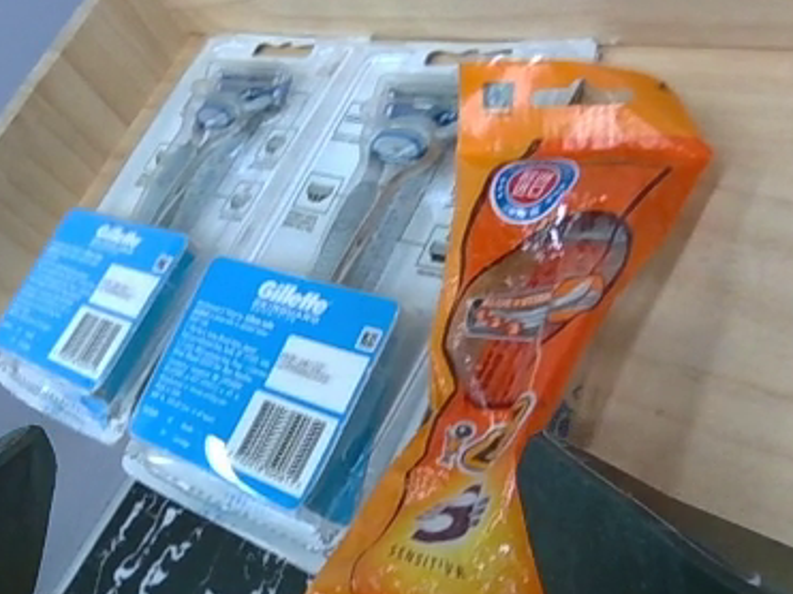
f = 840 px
- For someone standing in front of the camera and facing it, is the blue-card blister pack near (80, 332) to their right or left?
- right
- Suppose something hits the blue-card blister pack on the side opposite the orange packet near (569, 193). Does the blue-card blister pack move left or right in the image?
- right
- Scanning the camera image from right to left, does the orange packet near (569, 193) show up earlier than the gripper?
- yes
